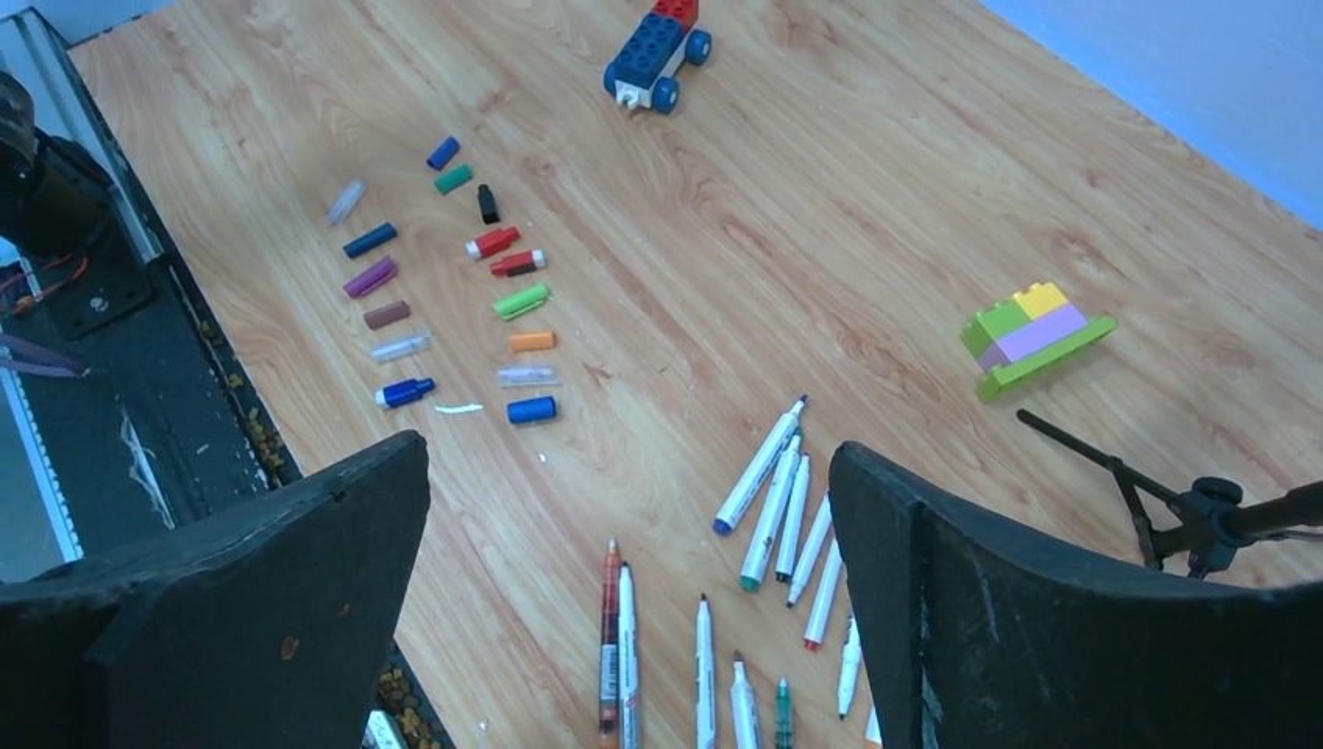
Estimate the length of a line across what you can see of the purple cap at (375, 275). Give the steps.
Real size ~ 4.1 cm
Endpoints: (349, 294), (394, 263)
Apparent size = sqrt((394 - 349)**2 + (294 - 263)**2) = 55 px
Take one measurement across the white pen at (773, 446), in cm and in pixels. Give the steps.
Real size ~ 11.2 cm
Endpoints: (717, 533), (806, 396)
Apparent size = sqrt((806 - 717)**2 + (533 - 396)**2) = 163 px
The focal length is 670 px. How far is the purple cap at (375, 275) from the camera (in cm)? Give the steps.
Depth = focal length * real size / apparent size = 670 * 4.1 / 55 = 49.9 cm
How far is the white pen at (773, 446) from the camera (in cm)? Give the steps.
Depth = focal length * real size / apparent size = 670 * 11.2 / 163 = 46.0 cm
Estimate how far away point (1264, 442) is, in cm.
44.0
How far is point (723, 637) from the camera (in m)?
0.402
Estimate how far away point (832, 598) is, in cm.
41.0
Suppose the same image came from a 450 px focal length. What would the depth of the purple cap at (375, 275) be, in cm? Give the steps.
Depth = focal length * real size / apparent size = 450 * 4.1 / 55 = 33.5 cm
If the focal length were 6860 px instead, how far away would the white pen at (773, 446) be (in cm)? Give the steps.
Depth = focal length * real size / apparent size = 6860 * 11.2 / 163 = 471.4 cm
